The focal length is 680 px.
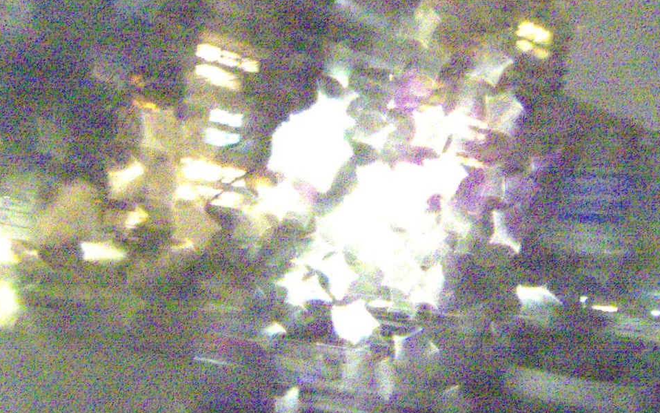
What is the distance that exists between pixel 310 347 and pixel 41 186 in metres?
29.9

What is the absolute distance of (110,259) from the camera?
27.7m

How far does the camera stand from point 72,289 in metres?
23.4

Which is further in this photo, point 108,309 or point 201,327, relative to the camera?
point 108,309

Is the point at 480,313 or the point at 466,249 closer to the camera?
the point at 466,249

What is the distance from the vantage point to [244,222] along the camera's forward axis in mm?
28050

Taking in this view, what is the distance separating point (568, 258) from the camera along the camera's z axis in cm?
779

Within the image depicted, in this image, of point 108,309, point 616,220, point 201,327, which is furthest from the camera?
point 108,309

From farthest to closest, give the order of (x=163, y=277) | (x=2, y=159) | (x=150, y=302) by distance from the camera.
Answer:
(x=2, y=159) → (x=163, y=277) → (x=150, y=302)

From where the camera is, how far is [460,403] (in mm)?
9621

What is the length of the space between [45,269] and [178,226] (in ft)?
31.4

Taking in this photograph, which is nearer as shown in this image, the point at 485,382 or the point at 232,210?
the point at 485,382

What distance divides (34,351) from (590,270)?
25.6 feet

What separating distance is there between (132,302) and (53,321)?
8429 mm

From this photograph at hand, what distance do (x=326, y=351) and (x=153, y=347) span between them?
657 cm

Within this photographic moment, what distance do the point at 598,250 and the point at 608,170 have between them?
87 cm

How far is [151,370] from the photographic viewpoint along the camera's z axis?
9.47 meters

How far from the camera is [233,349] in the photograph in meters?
5.67

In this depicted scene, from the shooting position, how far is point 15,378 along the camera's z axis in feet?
25.8

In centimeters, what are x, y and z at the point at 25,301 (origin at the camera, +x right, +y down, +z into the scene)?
(-740, 223, 1649)

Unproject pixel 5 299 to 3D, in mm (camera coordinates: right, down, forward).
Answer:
(-7898, 2185, 16491)

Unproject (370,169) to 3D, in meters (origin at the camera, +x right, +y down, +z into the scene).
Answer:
(2.22, -1.93, 38.46)

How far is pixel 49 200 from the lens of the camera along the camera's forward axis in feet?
89.6
